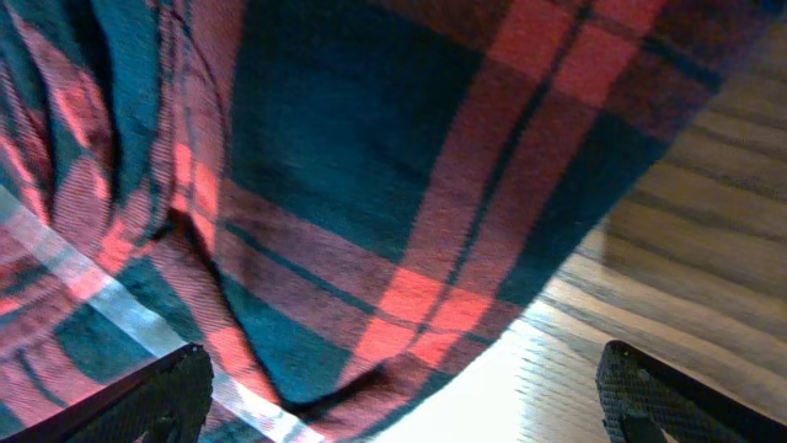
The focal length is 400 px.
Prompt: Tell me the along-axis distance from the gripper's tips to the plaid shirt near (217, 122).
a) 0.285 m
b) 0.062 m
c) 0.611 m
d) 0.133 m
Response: b

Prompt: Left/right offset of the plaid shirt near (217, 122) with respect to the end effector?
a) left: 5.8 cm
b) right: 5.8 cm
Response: a

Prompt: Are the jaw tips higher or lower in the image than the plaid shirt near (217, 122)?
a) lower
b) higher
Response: a

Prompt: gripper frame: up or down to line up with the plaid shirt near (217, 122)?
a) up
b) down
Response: a

